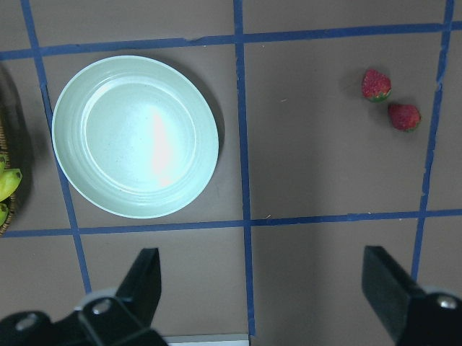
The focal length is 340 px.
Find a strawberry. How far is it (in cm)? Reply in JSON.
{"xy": [376, 86], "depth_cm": 38.0}
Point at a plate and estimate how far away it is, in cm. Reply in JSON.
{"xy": [135, 136], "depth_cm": 42.1}
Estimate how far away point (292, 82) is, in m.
0.405
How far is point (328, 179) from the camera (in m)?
0.444
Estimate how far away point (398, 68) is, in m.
0.400
